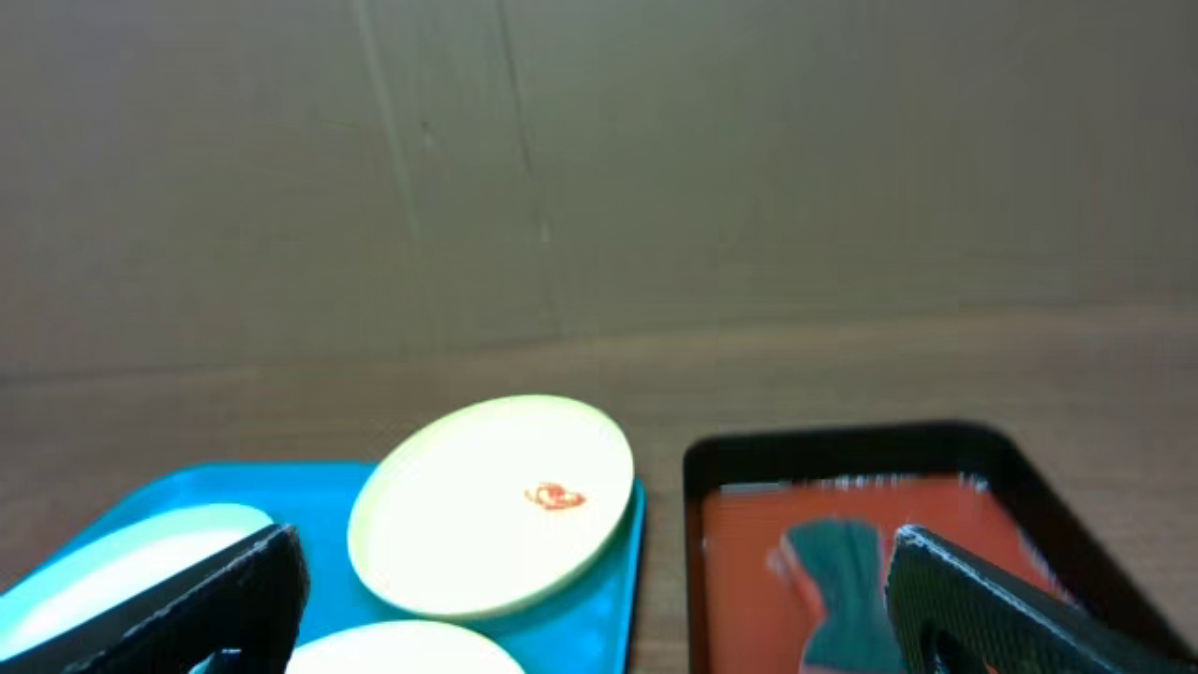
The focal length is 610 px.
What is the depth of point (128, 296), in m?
0.748
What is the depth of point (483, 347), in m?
0.692
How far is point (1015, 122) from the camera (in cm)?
51.9
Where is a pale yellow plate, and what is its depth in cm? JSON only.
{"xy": [489, 508], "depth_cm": 40.4}
